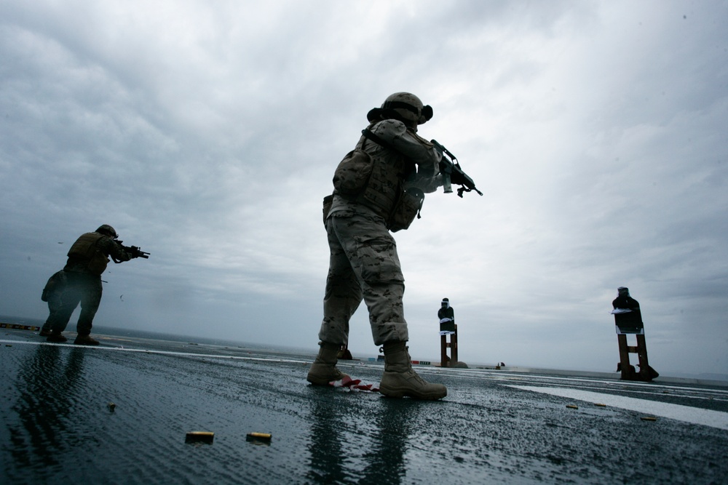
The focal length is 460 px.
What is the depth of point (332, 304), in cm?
280.7
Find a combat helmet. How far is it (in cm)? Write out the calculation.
Position in the image: (402, 110)
Endpoints: (370, 110), (432, 110)
Size in the image = 432 - 370 = 62 px
Physical size: about 37.0 cm
Depth = focal length * physical size / size in the image = 460 * 37.0 / 62 = 274.5 cm
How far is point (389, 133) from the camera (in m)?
2.548
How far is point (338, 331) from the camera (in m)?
2.702
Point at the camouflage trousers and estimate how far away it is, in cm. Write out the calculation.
Position in the image: (362, 278)
Endpoints: (355, 213), (376, 344)
Size in the image = sqrt((376 - 355)^2 + (344 - 213)^2) = 133 px
Physical size: about 70.2 cm
Depth = focal length * physical size / size in the image = 460 * 70.2 / 133 = 242.8 cm
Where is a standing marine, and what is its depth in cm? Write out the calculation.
Position in the image: (372, 245)
Endpoints: (381, 391), (392, 94)
Size in the image = sqrt((392 - 381)^2 + (391 - 94)^2) = 297 px
Physical size: about 164.0 cm
Depth = focal length * physical size / size in the image = 460 * 164.0 / 297 = 254.0 cm
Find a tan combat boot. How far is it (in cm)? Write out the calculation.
Position in the image: (405, 377)
Endpoints: (384, 356), (433, 400)
Size in the image = sqrt((433 - 384)^2 + (400 - 356)^2) = 66 px
Physical size: about 30.8 cm
Depth = focal length * physical size / size in the image = 460 * 30.8 / 66 = 214.7 cm
